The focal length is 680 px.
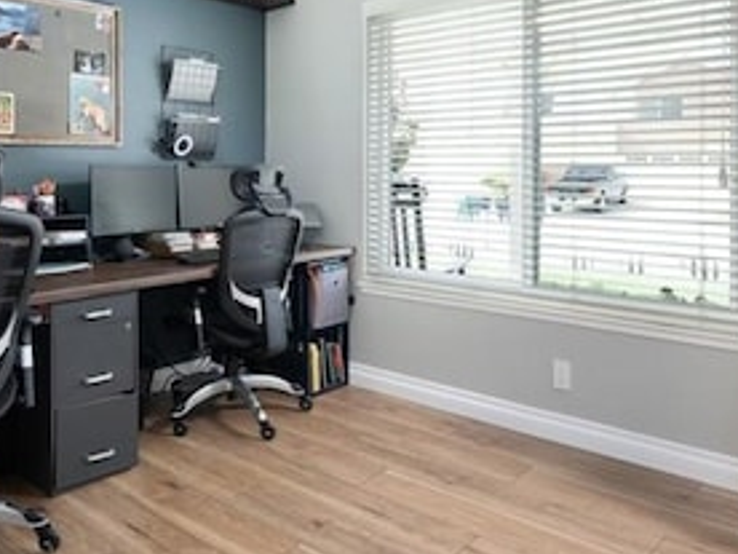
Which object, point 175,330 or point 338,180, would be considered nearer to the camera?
point 175,330

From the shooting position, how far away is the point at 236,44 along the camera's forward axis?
3.78 m

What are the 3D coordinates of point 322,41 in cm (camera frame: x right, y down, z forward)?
(-28, -136, 369)

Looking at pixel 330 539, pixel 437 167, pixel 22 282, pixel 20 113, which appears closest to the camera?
pixel 22 282

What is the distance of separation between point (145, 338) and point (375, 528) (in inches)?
51.6

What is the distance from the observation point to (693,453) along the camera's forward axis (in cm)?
283

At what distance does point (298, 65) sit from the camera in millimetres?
3828

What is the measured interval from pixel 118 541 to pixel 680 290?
2244 millimetres

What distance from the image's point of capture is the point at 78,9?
2948mm

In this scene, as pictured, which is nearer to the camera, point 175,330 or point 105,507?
point 105,507

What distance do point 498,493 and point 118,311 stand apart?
5.07 feet

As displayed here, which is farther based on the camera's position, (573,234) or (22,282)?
(573,234)

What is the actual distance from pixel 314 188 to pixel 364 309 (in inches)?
29.4

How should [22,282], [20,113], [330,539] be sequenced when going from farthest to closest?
[20,113] → [330,539] → [22,282]

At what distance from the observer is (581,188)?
3015 millimetres

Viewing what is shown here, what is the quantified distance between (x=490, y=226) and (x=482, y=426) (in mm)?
917

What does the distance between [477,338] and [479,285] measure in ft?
0.82

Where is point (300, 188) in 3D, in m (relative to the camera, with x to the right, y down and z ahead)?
(-0.42, -0.55, 3.93)

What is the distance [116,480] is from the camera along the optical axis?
102 inches

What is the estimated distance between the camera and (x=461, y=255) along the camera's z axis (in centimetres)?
345

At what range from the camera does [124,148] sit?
3313 millimetres

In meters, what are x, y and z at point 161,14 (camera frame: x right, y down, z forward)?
(-1.12, -1.42, 3.35)

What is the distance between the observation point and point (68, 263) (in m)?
2.79
